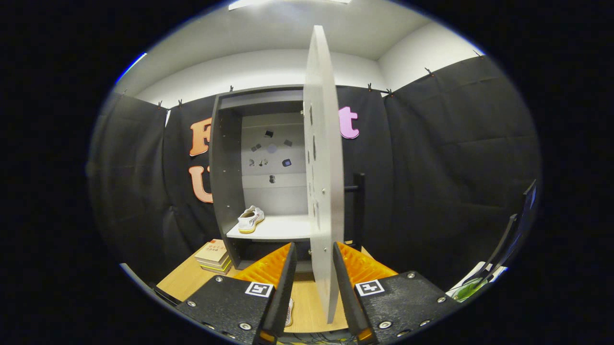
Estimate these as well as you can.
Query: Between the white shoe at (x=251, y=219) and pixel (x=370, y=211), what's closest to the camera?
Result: the white shoe at (x=251, y=219)
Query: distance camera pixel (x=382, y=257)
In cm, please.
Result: 108.0 centimetres
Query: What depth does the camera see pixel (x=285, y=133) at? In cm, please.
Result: 77.1 centimetres
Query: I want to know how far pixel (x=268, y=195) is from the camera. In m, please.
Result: 0.768 metres
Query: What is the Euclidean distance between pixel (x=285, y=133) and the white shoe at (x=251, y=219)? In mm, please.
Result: 507 millimetres
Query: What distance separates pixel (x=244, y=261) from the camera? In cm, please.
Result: 55.0 centimetres
